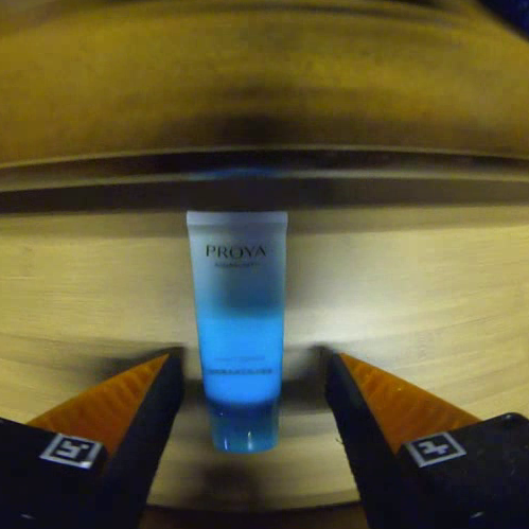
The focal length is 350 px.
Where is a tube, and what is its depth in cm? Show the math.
Position in the image: (237, 310)
Opposite edges: (198, 332), (284, 332)
Size in pixels = 284 − 198 = 86 px
Actual size ≈ 3.5 cm
Depth = focal length × actual size / size in pixels = 350 × 3.5 / 86 = 14.2 cm
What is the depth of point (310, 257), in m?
0.171
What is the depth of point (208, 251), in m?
0.130
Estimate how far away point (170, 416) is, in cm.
12.5
